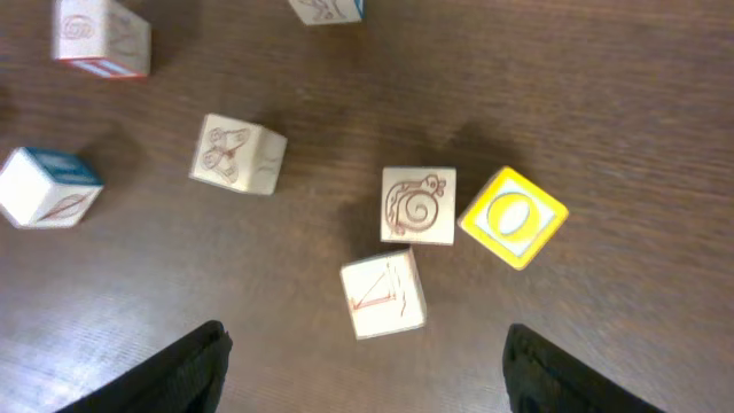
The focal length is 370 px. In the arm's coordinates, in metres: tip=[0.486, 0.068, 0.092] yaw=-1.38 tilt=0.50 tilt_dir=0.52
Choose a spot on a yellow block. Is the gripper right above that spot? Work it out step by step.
Yellow block: at (513, 218)
Where the gripper would land: (389, 295)
Error right in the picture ~ 0.049 m
Error up in the picture ~ 0.032 m
Picture right, in the arm's axes = (cos(yaw), sin(yaw)) = (cos(-1.38), sin(-1.38)) = (0.190, -0.982)
Picture up, in the arm's axes = (-sin(yaw), cos(yaw)) = (0.982, 0.190)
Move = error right * picture right + error up * picture up = 0.049 * (0.190, -0.982) + 0.032 * (0.982, 0.190) = (0.041, -0.042) m
Target = tip + move = (0.486, 0.068) + (0.041, -0.042) = (0.527, 0.026) m
Length of the move = sqrt(0.041**2 + (-0.042)**2) = 0.059 m
Lined up (within 0.02 m)? 0.059 >= 0.02, so no
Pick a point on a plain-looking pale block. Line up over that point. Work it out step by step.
Plain-looking pale block: at (49, 184)
Where the gripper would land: (389, 295)
Error right in the picture ~ -0.178 m
Error up in the picture ~ 0.048 m
Picture right, in the arm's axes = (cos(yaw), sin(yaw)) = (cos(-1.38), sin(-1.38)) = (0.190, -0.982)
Picture up, in the arm's axes = (-sin(yaw), cos(yaw)) = (0.982, 0.190)
Move = error right * picture right + error up * picture up = -0.178 * (0.190, -0.982) + 0.048 * (0.982, 0.190) = (0.013, 0.184) m
Target = tip + move = (0.486, 0.068) + (0.013, 0.184) = (0.499, 0.252) m
Length of the move = sqrt(0.013**2 + 0.184**2) = 0.184 m
Lined up before moving (within 0.02 m)? 0.184 >= 0.02, so no
